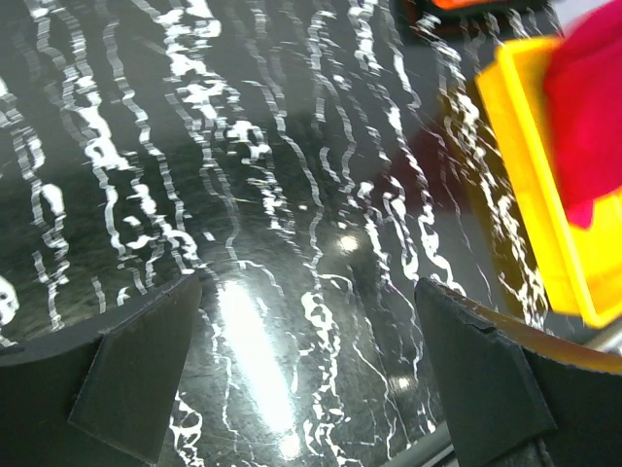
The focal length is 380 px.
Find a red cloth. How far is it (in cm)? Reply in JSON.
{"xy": [584, 75], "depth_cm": 46.8}
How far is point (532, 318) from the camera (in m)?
0.509
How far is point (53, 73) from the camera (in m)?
0.330
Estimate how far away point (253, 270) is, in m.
0.375
